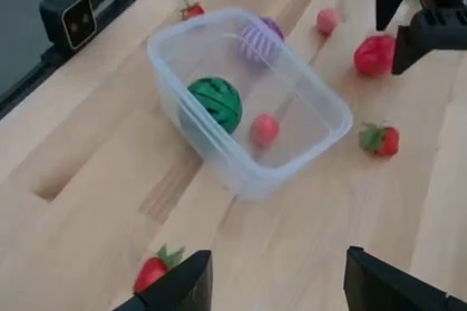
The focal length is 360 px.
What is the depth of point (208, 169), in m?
0.36
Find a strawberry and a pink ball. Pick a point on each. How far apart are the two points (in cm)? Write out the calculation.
Strawberry: at (378, 137), depth ~ 40.1 cm
Pink ball: at (328, 18), depth ~ 47.4 cm
Offset in the image plane ~ 17.5 cm
Depth offset = 47.4 - 40.1 = 7.3 cm
Straight-line distance = sqrt(offset in the image plane**2 + depth offset**2) = sqrt(17.5**2 + 7.3**2) = 19.0 cm
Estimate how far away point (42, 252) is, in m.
0.29
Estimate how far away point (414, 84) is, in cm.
48.3
